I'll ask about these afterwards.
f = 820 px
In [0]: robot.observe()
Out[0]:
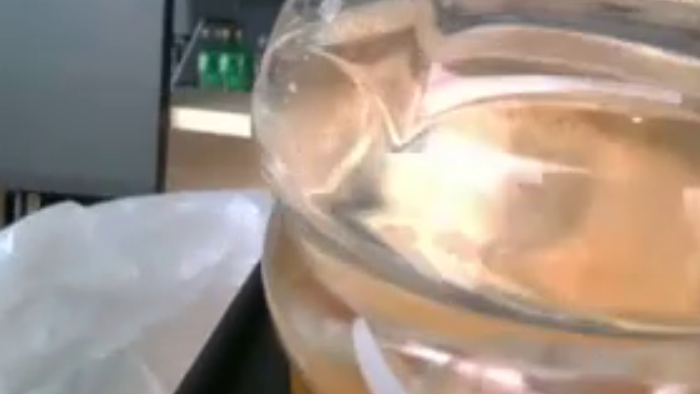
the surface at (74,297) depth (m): 0.377
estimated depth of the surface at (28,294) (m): 0.355
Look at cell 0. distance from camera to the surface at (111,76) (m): 0.734
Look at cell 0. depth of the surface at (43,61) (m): 0.738
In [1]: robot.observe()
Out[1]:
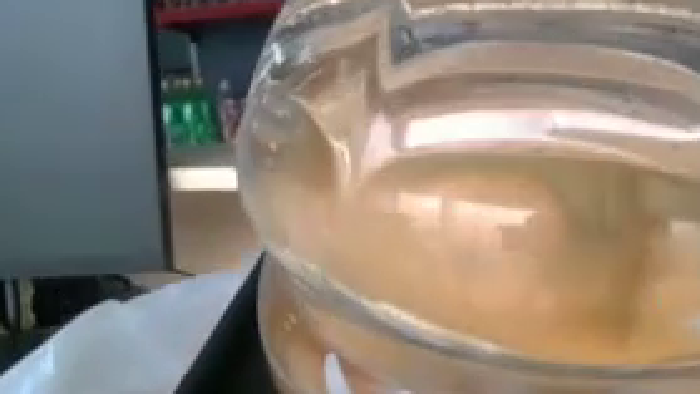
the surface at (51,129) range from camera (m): 0.671
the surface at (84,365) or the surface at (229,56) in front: surface at (84,365)
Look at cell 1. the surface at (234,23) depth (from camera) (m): 2.293
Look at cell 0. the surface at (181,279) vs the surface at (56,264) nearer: surface at (56,264)
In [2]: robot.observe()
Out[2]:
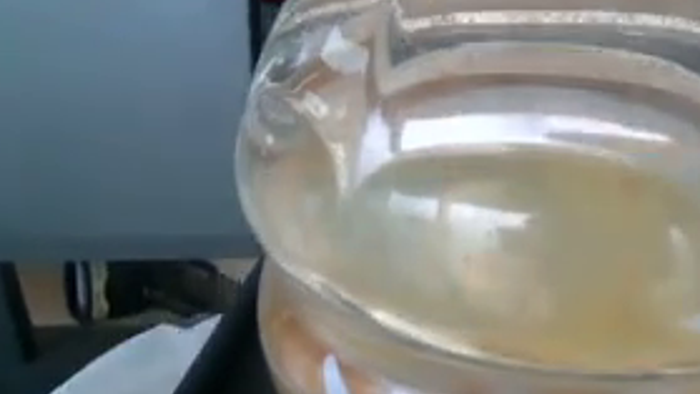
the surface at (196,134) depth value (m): 0.532
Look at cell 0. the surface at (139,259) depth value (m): 0.405
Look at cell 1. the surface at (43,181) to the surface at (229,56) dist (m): 1.722
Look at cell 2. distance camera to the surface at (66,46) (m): 0.535
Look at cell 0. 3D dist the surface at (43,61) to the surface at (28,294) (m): 0.430
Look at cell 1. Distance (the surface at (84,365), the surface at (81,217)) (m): 0.417
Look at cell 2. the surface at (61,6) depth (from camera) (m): 0.532
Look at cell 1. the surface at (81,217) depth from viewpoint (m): 0.690
